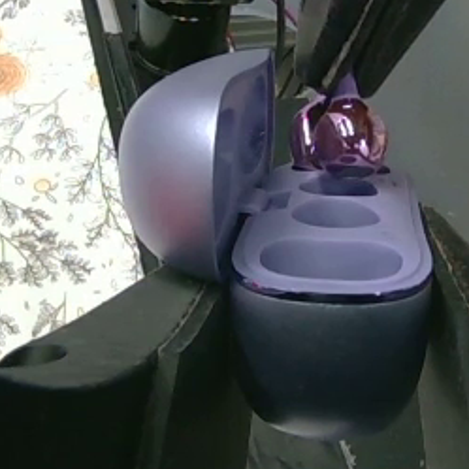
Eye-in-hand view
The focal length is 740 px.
nearer of the shiny purple earbud near (339, 134) and the lavender charging case = lavender charging case
the shiny purple earbud near (339, 134) physical width (centimeters) = 1.6
